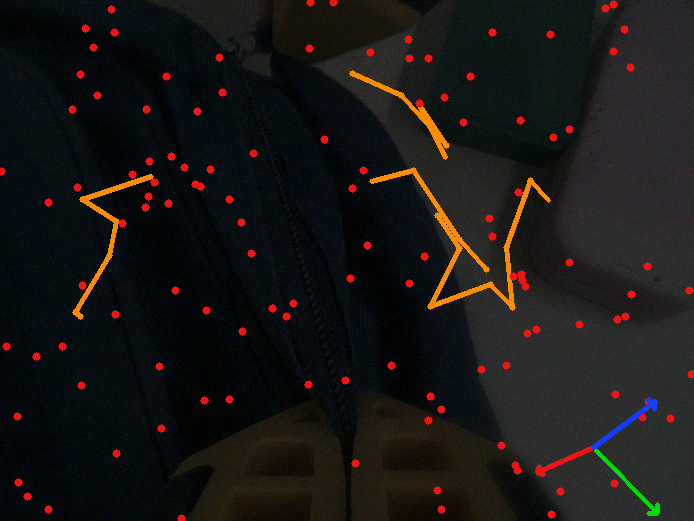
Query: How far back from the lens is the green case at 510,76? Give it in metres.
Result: 0.199
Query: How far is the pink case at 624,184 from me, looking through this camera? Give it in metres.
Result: 0.177
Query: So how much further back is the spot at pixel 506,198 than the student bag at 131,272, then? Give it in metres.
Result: 0.095
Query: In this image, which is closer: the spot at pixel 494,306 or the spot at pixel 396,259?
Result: spot at pixel 396,259
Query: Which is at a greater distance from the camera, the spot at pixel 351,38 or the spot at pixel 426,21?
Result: spot at pixel 426,21
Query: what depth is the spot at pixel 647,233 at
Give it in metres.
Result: 0.170
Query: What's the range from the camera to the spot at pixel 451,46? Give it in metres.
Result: 0.204
